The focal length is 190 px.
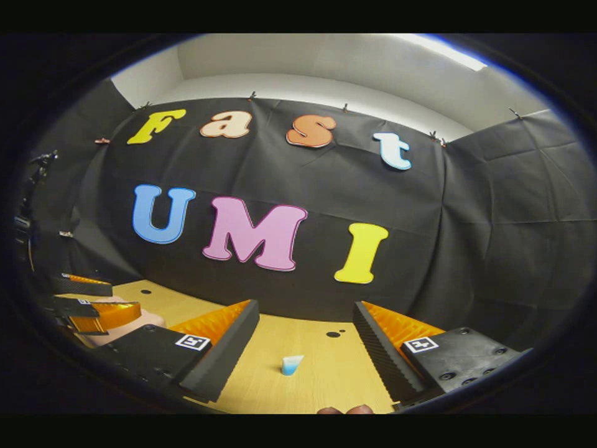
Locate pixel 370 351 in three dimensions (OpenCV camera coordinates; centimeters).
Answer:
(4.4, 8.8, 8.2)

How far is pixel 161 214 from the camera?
68.4 cm

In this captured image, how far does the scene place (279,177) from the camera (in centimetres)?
70.8

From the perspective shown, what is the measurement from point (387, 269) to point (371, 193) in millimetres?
361

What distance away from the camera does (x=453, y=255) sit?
646 millimetres

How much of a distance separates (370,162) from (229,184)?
59.0 centimetres

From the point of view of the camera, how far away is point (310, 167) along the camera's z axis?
0.714m

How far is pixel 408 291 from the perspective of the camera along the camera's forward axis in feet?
2.286

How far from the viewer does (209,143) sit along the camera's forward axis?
0.702m

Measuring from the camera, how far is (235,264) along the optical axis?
27.53 inches

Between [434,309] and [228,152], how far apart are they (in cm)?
125.5

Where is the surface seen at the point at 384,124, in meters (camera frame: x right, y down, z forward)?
(0.418, -0.583, 0.734)

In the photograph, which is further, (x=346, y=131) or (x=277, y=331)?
(x=346, y=131)

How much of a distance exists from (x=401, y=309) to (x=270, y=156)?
38.01 inches

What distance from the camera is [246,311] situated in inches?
4.58
